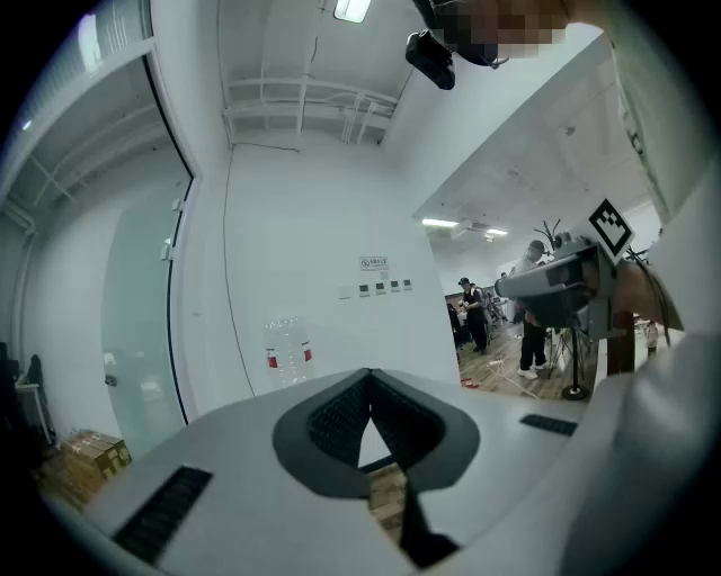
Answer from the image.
[request] The bottle @ (287, 352) closer than pixel (345, 262)? (yes/no)
[reply] yes
[request] Distance of pixel (207, 312) from camera < 0.63 m? (yes/no)
[reply] no
[request] Distance of pixel (424, 335) from the lens?
[reply] 1.4 m
[request] Give the 3D distance separating pixel (456, 174) and the bottle @ (287, 352).
[reply] 1.7 m
[request] Which is further into the scene, pixel (459, 246) or pixel (323, 282)?
[reply] pixel (459, 246)
[request] How far is it from pixel (459, 246) over to pixel (345, 262)?
[reply] 5.0 m
